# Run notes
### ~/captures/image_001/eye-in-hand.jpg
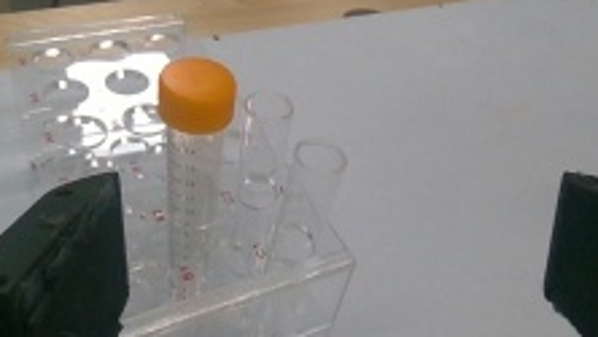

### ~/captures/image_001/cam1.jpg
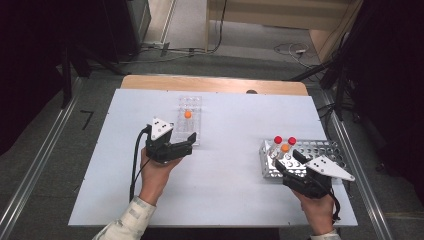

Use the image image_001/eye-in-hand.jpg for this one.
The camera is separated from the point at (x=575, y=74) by 44 cm.
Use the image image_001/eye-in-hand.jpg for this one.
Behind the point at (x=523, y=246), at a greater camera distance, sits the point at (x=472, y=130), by 7 cm.
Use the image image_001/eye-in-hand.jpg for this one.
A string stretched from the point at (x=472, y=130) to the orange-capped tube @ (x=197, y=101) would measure 26 cm.
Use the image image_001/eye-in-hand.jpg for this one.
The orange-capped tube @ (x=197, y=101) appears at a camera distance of 15 cm.
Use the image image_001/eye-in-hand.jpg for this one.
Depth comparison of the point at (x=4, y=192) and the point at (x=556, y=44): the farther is the point at (x=556, y=44).
